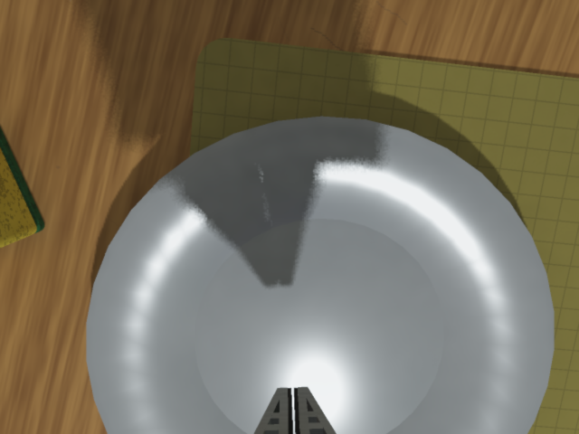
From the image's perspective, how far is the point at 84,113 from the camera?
20.0 cm

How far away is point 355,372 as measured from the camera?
0.217m

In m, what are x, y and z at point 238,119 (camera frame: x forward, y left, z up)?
(0.200, 0.022, 0.041)

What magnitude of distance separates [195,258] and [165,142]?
51 mm

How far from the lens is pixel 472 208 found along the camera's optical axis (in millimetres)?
194

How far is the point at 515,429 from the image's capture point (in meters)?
0.210

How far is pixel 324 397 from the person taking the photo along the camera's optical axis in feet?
0.718

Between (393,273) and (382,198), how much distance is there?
36 mm

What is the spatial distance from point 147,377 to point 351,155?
0.130m

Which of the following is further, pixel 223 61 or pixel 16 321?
pixel 16 321

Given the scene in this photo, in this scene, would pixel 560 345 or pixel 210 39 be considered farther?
pixel 560 345

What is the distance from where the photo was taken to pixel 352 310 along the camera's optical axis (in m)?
0.212

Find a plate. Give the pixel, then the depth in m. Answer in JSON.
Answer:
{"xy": [321, 290], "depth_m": 0.210}

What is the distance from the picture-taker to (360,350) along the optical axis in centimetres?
21.5

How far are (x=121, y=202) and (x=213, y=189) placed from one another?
0.046m

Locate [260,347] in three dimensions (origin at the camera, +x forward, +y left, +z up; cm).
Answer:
(21.4, 1.3, -5.9)

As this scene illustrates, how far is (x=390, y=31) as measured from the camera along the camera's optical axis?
198 millimetres
